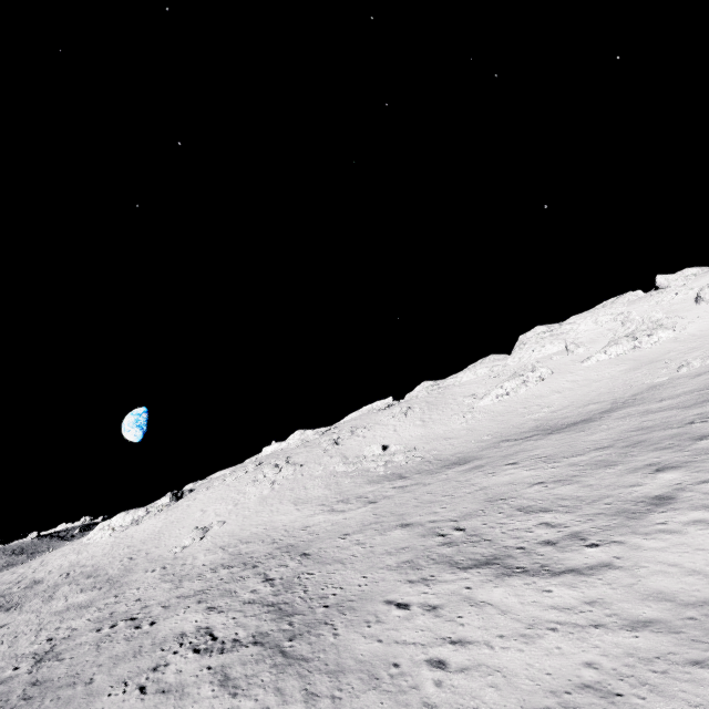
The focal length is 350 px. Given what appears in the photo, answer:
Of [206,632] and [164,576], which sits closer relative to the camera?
[206,632]

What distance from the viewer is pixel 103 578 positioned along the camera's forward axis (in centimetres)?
3344

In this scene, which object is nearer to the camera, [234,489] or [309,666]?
[309,666]

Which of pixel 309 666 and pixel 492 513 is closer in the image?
pixel 309 666

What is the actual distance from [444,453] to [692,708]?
105 ft

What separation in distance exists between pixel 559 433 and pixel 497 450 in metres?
5.46

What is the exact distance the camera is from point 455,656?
420 inches

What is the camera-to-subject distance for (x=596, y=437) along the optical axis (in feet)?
84.1

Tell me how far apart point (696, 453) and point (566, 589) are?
11539 millimetres

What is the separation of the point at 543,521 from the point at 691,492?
229 inches

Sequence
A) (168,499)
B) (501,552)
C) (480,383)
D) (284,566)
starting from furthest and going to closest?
(480,383), (168,499), (284,566), (501,552)

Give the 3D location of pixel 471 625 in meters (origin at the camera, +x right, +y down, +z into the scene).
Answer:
(3.87, 8.96, 11.73)

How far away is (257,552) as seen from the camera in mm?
26672

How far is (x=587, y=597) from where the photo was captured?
11.3 meters

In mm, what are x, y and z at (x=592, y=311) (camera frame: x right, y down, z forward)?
(46964, -8429, 70062)

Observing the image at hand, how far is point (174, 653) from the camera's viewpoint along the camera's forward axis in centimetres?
1520

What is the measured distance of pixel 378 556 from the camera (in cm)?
1861

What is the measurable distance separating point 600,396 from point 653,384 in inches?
189

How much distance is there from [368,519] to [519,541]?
38.9 feet

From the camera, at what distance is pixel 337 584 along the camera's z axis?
17047 millimetres

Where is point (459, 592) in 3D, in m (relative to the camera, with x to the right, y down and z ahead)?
(4.04, 9.16, 13.66)

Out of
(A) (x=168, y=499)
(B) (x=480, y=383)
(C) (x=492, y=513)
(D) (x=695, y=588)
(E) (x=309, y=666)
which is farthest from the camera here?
(B) (x=480, y=383)

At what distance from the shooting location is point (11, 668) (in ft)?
64.3
